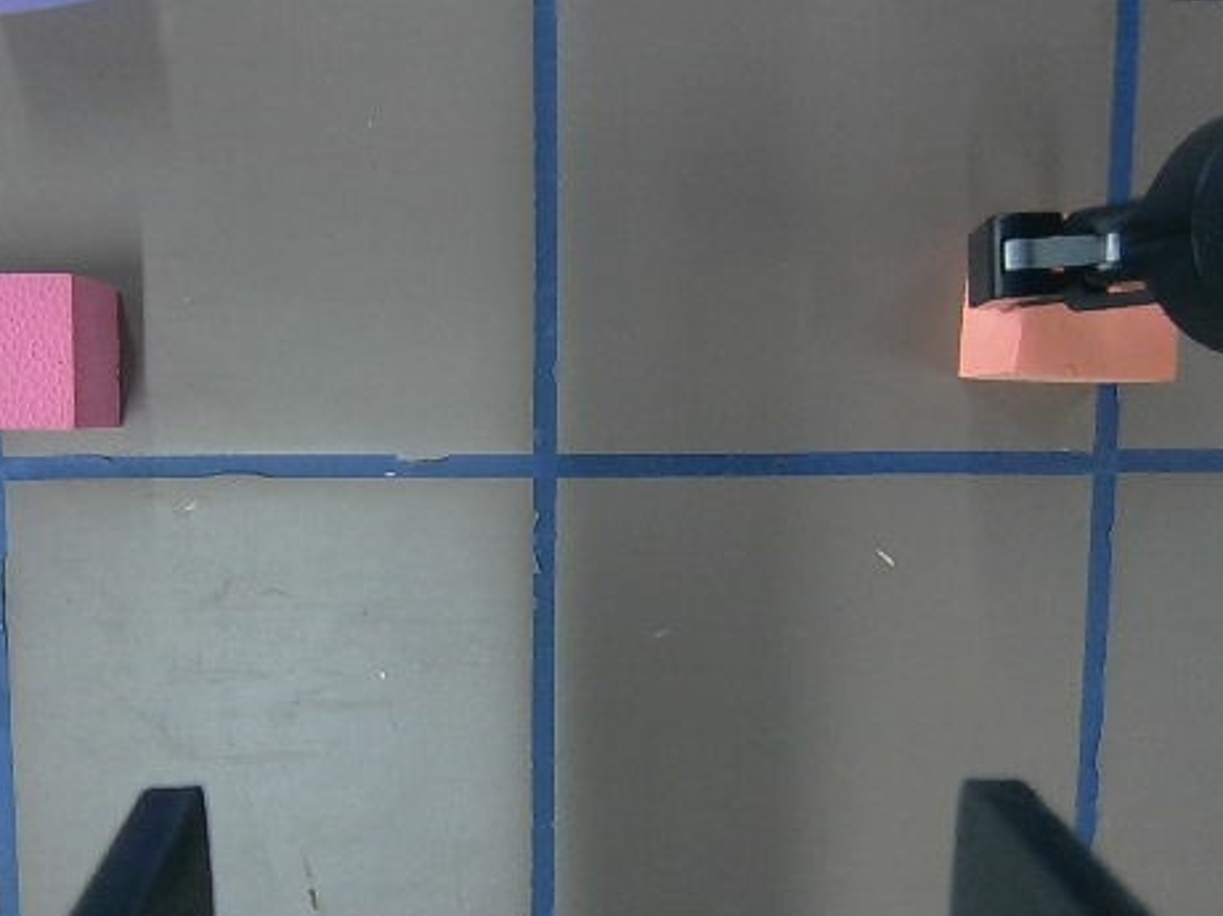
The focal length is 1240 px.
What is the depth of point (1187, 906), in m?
0.550
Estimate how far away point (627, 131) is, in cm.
51.7
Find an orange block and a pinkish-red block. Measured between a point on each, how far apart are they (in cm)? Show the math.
Orange block: at (1038, 343), depth ≈ 46.5 cm
Pinkish-red block: at (19, 351), depth ≈ 46.9 cm
Offset in the image plane ≈ 38.3 cm
Depth offset = 46.9 − 46.5 = 0.4 cm
Total distance = √(offset in the image plane² + depth offset²) = √(38.3² + 0.4²) = 38.3 cm
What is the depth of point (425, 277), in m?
0.524
